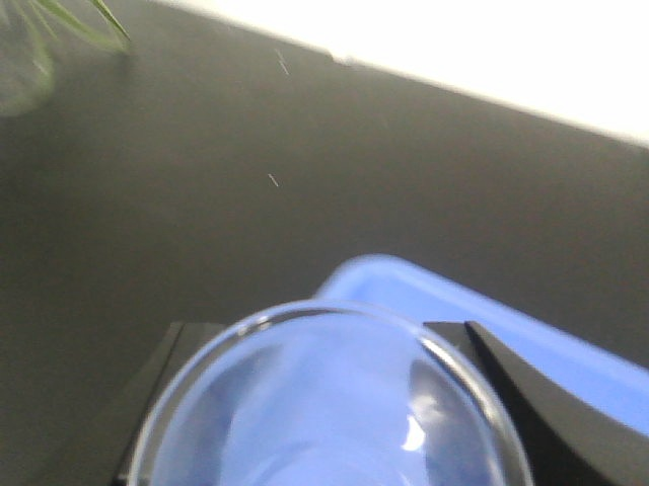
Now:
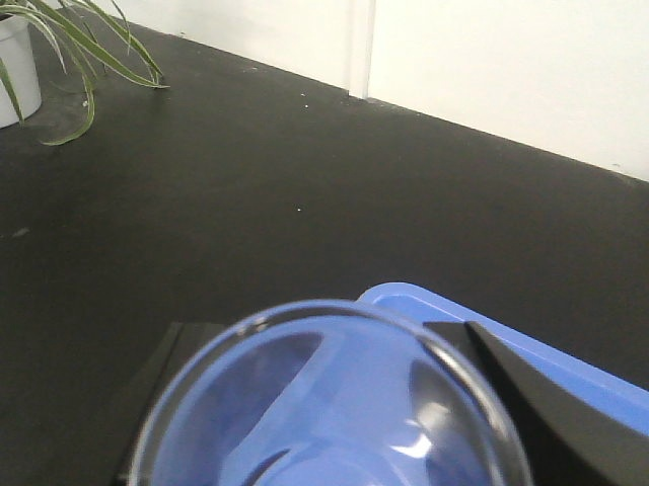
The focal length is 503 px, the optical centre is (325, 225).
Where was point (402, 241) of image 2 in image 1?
[386, 211]
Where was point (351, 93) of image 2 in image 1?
[335, 54]
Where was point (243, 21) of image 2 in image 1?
out of view
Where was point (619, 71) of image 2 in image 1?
[624, 24]
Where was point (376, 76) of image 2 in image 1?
[360, 35]
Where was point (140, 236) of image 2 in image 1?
[93, 207]
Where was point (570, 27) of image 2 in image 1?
out of view
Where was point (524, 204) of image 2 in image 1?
[520, 171]
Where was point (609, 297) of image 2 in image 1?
[614, 271]
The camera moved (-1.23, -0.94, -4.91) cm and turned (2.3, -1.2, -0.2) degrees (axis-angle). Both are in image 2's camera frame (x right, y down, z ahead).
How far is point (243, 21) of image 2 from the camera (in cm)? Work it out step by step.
Match in image 1: out of view, so can't triangulate
Depth by eye ≈ 83.5 cm
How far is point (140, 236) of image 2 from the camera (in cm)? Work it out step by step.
Match in image 1: (93, 207)
Lens distortion: small
With the camera's turn undone = (93, 207) rotated by (-2.3, 1.2, 0.2) degrees = (106, 226)
Shift in x = 106 − 140 = -34 px
Pixels from centre = 106 − 325 = -219 px
Depth = (focal length × move right − pixels from centre × move ahead) / shift = (503 × (-1.23) − (-219) × (-4.91)) / (-34) = (-618.69 − 1075.29) / (-34) = -1693.98 / (-34) = 49.8 cm
